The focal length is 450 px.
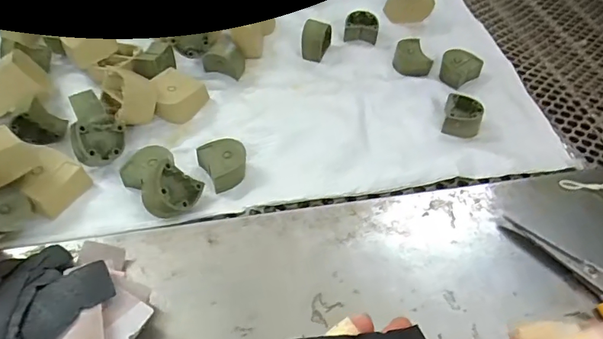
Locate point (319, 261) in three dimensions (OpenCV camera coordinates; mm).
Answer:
(15, 75, 367)

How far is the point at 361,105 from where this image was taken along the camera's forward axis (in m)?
0.508

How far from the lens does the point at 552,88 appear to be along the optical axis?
55.7 cm

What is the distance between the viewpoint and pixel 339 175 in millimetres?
444

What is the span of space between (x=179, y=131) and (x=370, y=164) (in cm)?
20.6

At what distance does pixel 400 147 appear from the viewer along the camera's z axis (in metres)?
0.474

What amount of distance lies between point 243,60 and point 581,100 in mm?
414

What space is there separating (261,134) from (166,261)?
169mm

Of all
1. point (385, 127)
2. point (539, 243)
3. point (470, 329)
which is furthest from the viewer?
point (385, 127)

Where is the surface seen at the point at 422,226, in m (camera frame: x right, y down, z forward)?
(0.108, 0.051, 0.398)

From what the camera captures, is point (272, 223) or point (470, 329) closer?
point (470, 329)

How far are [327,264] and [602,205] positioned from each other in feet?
0.895

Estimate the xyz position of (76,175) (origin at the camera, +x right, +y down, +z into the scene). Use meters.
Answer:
(-0.207, 0.006, 0.411)

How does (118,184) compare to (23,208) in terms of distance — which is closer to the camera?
(23,208)

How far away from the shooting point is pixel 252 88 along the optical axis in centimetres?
52.8

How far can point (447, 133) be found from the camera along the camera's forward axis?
0.497 m

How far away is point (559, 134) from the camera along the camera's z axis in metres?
0.502

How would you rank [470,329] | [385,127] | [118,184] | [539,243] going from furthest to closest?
[385,127], [118,184], [539,243], [470,329]

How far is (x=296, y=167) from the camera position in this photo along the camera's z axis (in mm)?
445

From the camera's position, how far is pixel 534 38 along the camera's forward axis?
25.26 inches

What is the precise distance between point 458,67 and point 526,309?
30.3 centimetres

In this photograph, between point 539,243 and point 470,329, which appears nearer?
point 470,329

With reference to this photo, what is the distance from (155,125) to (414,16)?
1.235ft
